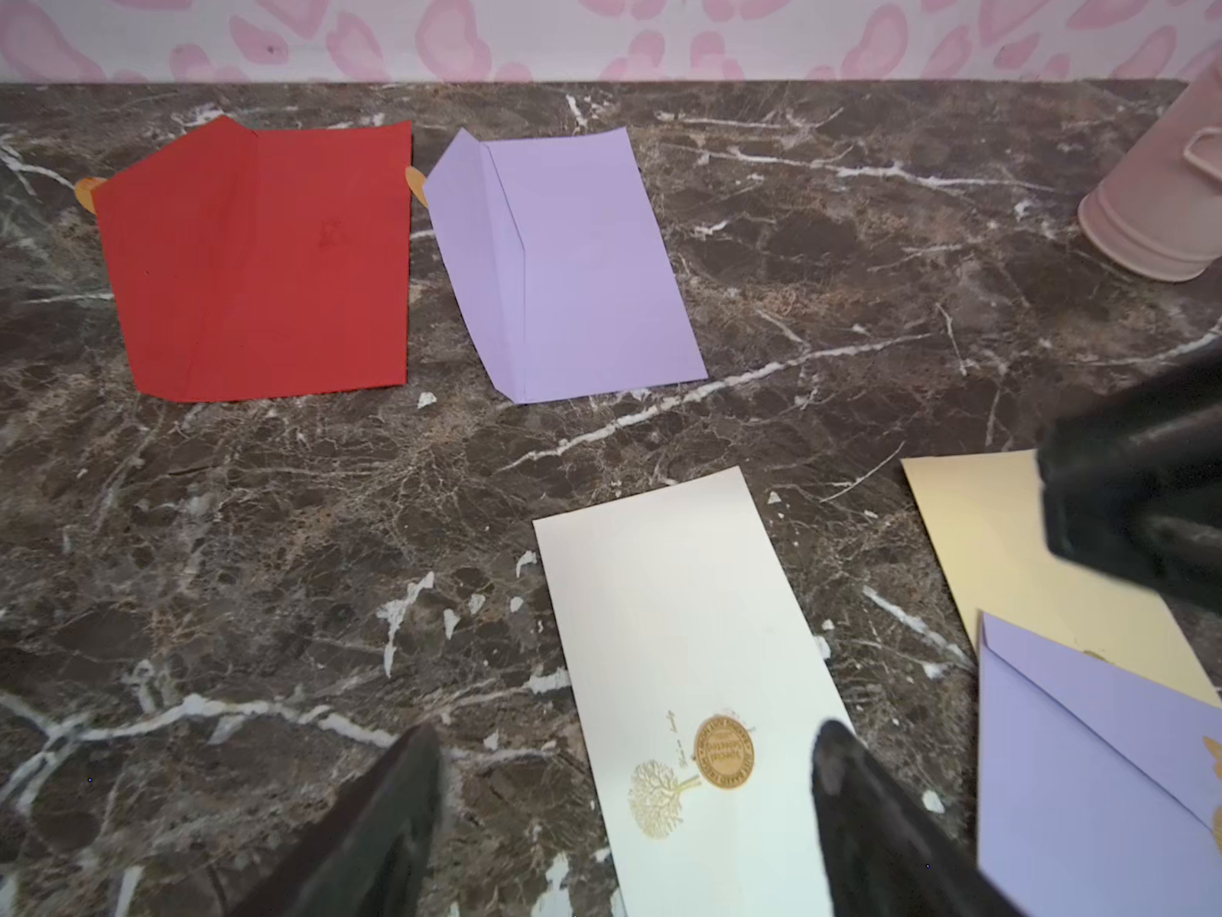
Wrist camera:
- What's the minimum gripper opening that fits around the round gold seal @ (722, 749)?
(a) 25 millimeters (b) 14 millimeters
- (a) 25 millimeters
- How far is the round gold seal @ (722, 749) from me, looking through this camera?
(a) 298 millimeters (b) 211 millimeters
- (b) 211 millimeters
